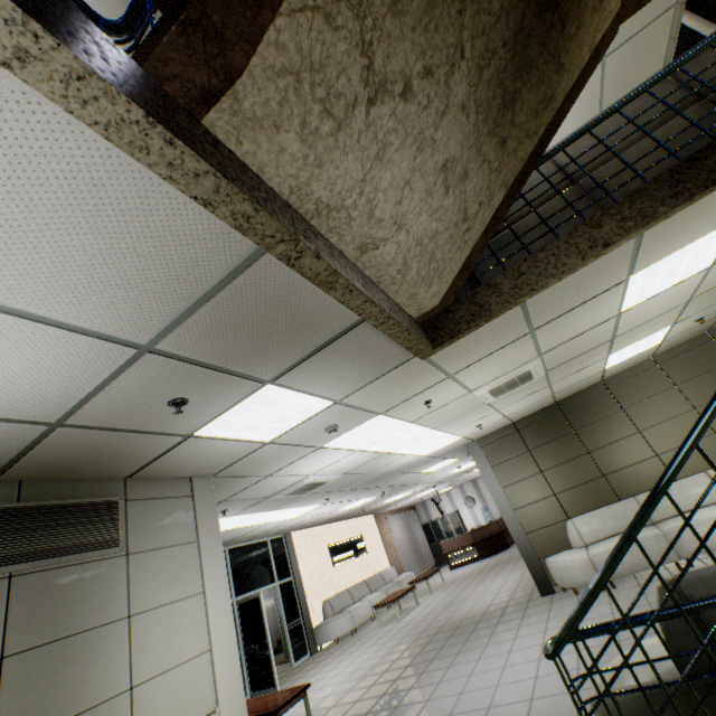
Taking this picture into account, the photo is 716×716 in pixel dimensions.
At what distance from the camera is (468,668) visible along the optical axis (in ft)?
17.3

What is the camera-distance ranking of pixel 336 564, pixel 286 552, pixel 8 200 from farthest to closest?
pixel 336 564 → pixel 286 552 → pixel 8 200

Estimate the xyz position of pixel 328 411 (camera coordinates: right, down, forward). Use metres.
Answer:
(-0.32, 0.57, 3.86)

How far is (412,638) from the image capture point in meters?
7.93

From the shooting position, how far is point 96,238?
4.73ft

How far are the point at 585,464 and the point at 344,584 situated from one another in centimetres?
941

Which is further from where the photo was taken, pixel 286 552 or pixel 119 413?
pixel 286 552

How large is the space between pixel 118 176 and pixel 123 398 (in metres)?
1.64

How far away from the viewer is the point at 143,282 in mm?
1690

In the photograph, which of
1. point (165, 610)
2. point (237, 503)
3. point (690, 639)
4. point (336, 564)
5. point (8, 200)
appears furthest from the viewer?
point (336, 564)

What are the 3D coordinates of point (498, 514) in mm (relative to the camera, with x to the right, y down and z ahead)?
(7292, 8106, 18594)

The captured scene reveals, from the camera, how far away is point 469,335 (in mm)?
3426

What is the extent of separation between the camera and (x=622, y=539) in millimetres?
2211

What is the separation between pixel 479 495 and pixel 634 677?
18495mm

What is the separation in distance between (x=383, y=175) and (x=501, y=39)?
47.1 inches

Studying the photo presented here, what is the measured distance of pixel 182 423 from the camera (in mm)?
2996

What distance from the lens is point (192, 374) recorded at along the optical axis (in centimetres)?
245

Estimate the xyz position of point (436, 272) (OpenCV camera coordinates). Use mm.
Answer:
(644, -699, 2922)

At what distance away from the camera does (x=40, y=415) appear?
2.27 m

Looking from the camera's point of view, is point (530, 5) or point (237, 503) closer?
point (530, 5)

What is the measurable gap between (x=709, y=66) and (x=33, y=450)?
6.04 meters

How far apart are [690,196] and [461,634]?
25.5 ft

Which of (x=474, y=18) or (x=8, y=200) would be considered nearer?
(x=8, y=200)
